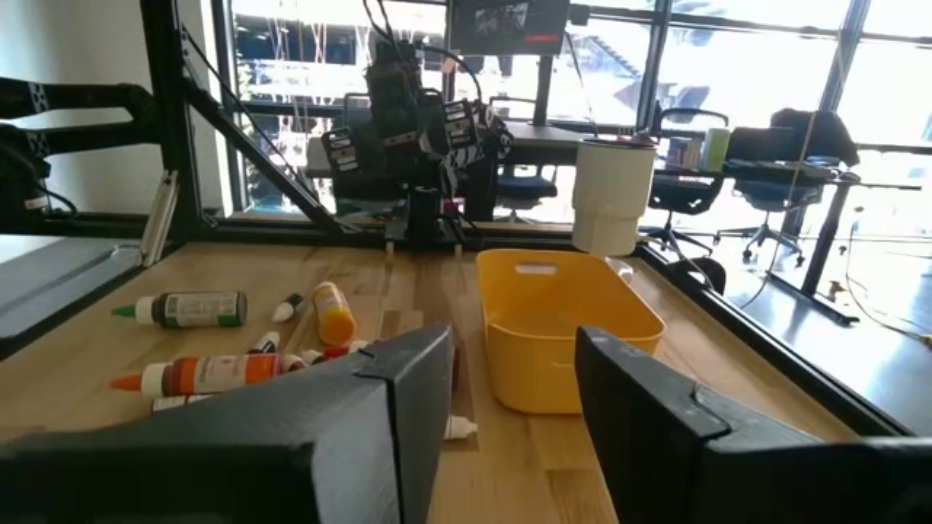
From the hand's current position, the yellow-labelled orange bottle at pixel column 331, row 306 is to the left.
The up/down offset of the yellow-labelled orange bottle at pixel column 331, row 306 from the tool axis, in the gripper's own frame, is 0.149 m down.
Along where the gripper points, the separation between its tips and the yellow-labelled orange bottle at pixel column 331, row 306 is 0.326 m.
